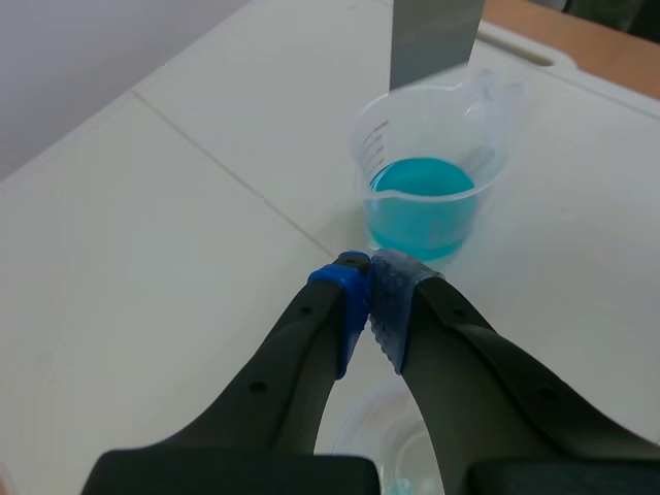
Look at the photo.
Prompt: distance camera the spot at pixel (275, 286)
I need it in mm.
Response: Approximately 308 mm.

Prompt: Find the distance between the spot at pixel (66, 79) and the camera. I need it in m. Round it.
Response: Approximately 0.52 m.

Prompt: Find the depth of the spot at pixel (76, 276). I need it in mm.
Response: Approximately 337 mm.

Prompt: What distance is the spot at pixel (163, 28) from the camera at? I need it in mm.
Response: Approximately 544 mm.

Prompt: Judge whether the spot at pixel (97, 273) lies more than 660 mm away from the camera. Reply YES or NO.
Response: NO.

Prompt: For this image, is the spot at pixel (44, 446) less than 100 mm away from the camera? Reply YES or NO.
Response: NO.

